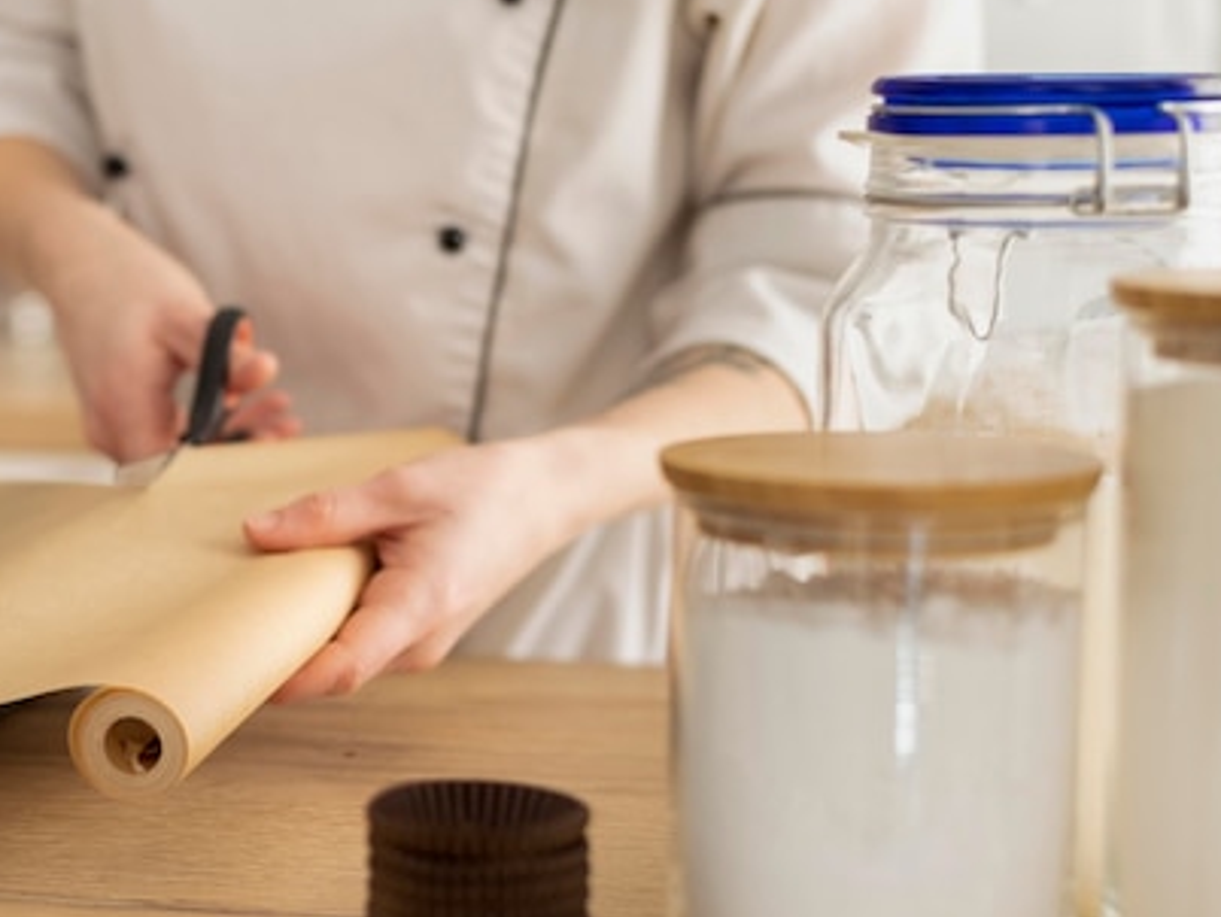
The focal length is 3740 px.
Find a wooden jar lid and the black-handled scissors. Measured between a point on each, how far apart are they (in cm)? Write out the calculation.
Wooden jar lid: pixel (882, 484), depth: about 89.5 cm
Black-handled scissors: pixel (201, 399), depth: about 136.8 cm
Gap across the image: about 17.7 cm
Depth gap = 136.8 - 89.5 = 47.3 cm
Straight-line distance = sqrt(gap across the image^2 + depth gap^2) = sqrt(17.7^2 + 47.3^2) = 50.5 cm
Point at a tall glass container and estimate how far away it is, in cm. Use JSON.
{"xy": [876, 718], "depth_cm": 90.1}
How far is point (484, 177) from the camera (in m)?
1.536
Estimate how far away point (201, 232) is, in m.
1.609
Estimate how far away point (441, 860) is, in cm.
95.2
